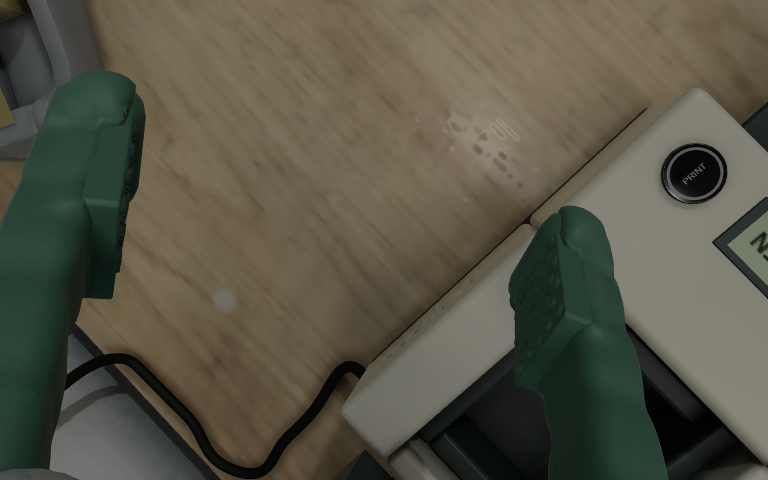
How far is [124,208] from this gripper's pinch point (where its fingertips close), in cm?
5.4

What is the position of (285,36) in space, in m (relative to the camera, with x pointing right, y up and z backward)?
(-0.052, 0.108, -0.306)

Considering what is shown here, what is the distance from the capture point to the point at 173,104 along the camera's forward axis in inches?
12.64

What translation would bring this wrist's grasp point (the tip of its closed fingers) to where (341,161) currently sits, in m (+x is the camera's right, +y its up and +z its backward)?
(-0.014, 0.032, -0.172)

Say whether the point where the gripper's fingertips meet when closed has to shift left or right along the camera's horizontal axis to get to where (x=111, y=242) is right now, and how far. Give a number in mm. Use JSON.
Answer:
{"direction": "left", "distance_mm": 36}

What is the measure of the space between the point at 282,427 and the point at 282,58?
0.672 ft

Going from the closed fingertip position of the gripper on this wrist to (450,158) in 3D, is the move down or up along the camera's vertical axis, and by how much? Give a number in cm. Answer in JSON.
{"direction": "up", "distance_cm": 3.2}

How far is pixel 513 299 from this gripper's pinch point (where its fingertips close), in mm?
49

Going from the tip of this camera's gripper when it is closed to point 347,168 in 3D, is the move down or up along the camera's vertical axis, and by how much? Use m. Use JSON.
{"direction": "up", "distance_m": 0.028}

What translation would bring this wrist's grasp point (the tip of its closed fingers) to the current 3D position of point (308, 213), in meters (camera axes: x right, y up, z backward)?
(-0.033, 0.005, -0.178)

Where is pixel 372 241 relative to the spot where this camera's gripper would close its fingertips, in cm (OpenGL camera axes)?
(0.2, -1.1, -17.4)

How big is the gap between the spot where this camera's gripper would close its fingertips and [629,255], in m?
0.130

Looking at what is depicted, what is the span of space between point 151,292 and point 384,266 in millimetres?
139

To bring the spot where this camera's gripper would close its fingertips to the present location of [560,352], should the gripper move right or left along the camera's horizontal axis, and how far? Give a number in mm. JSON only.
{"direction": "right", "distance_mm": 43}

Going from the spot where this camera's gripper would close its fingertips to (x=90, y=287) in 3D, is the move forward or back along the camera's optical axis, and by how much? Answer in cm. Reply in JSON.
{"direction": "back", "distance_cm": 3.6}

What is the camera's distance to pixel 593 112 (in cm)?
28.3

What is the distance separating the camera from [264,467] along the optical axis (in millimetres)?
327

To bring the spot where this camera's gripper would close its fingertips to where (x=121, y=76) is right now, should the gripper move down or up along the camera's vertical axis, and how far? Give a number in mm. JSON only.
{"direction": "up", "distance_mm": 22}

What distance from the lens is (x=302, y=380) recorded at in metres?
0.324

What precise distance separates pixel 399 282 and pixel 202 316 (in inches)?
4.59
